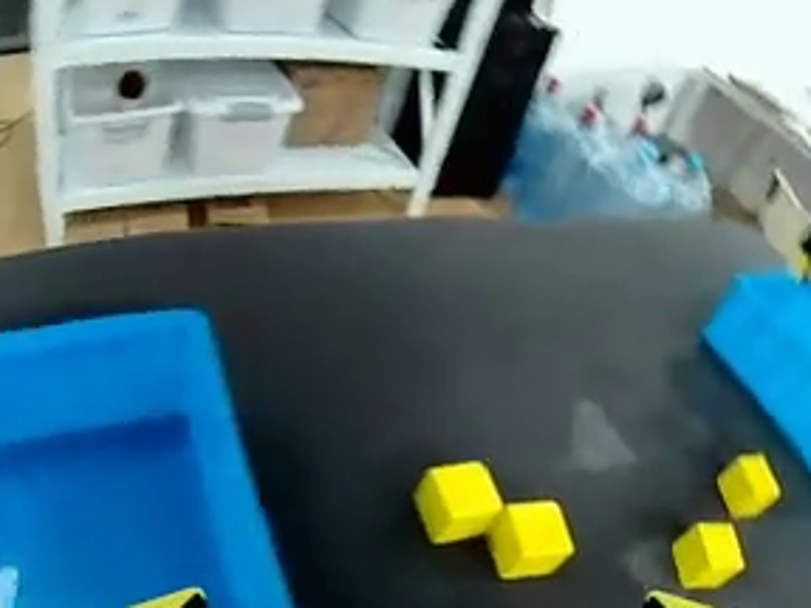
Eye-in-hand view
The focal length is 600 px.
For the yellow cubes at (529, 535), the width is 1.7 in.
